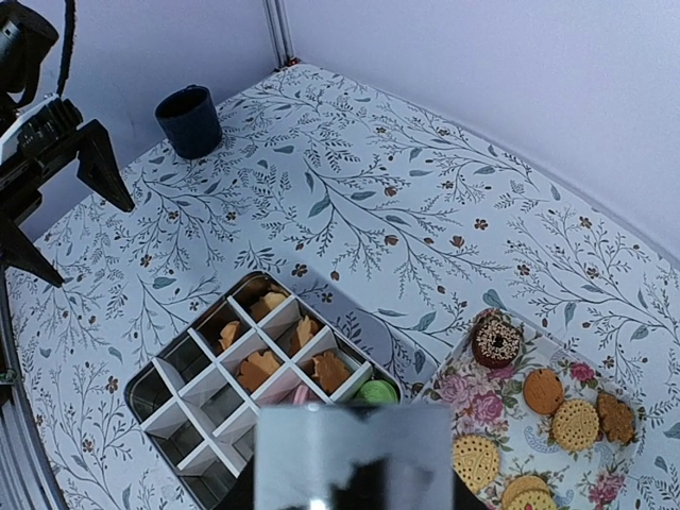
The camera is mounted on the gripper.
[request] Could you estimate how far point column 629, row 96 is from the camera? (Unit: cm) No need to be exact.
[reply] 29 centimeters
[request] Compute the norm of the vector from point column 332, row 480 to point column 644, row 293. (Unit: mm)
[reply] 439 millimeters
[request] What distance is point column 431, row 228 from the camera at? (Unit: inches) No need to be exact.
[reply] 16 inches
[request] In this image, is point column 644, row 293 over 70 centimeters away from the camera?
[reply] No
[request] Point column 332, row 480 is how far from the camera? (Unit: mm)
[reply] 61 millimeters
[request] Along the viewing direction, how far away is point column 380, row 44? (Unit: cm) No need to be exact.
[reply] 53 centimeters
